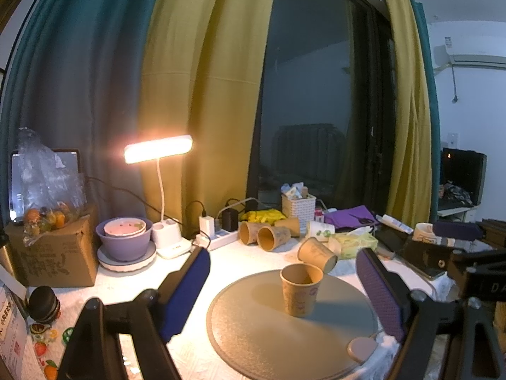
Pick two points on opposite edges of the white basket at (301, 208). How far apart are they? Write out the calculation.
Real size ≈ 11.3 cm
Edges: (282, 212), (314, 212)
Size in the image = 314 − 282 = 32 px
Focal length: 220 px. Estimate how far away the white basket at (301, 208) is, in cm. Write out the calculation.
Distance from the camera = focal length × real size ÷ size in the image = 220 × 11.3 ÷ 32 = 77.7 cm
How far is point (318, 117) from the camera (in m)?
1.063
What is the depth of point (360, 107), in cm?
122.8
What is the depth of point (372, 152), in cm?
121.0
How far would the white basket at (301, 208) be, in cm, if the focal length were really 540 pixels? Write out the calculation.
Distance from the camera = focal length × real size ÷ size in the image = 540 × 11.3 ÷ 32 = 190.7 cm
